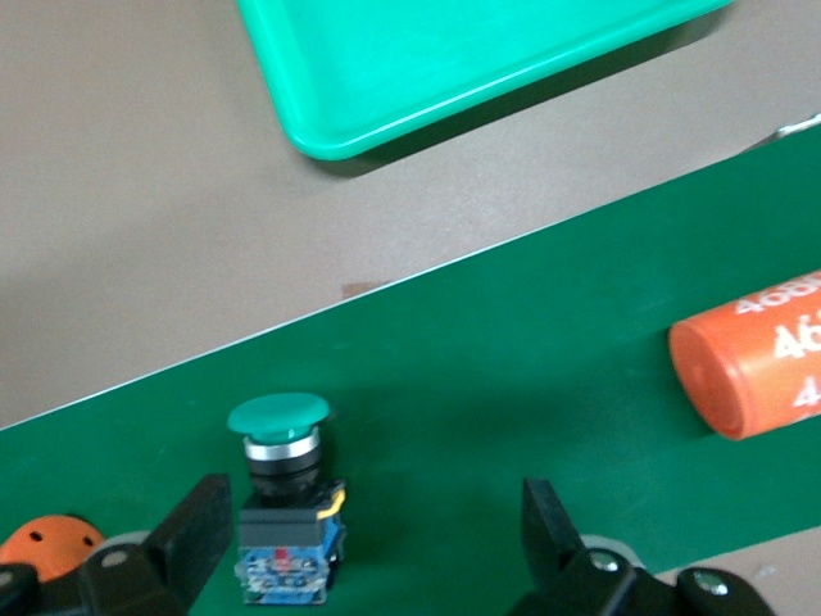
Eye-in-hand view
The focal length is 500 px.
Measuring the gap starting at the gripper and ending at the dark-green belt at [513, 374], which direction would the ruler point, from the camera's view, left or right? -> right
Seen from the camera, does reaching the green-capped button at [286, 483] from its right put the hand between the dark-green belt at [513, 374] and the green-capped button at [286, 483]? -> yes
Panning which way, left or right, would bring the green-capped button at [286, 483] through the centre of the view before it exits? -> left
